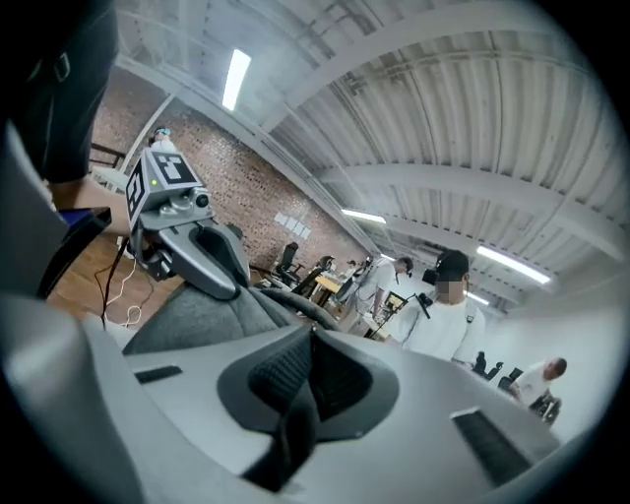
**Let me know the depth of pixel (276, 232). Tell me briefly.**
The depth is 3.86 m.

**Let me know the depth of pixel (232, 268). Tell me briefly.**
The depth is 0.16 m.

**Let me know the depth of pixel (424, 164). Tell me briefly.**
The depth is 1.56 m.

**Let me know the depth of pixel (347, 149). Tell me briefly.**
The depth is 2.24 m.

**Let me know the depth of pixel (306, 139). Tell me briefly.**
The depth is 2.51 m.

